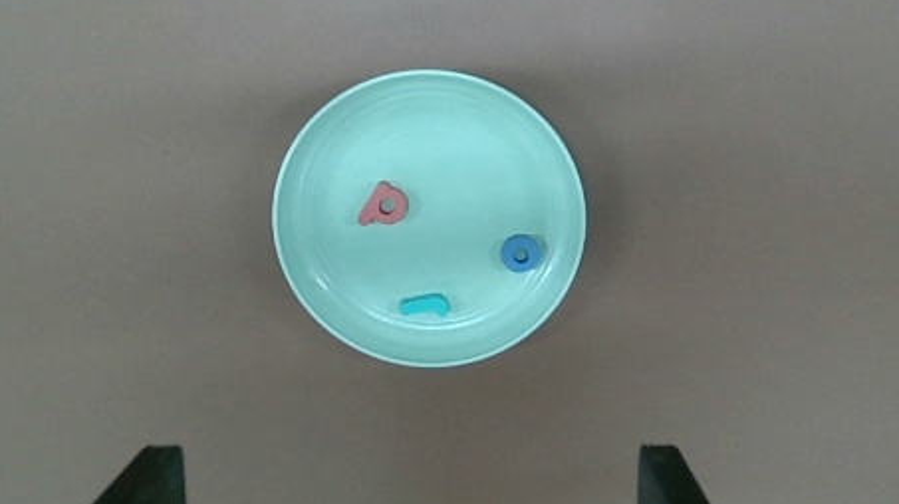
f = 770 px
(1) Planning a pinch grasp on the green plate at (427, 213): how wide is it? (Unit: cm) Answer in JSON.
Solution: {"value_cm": 19.9}
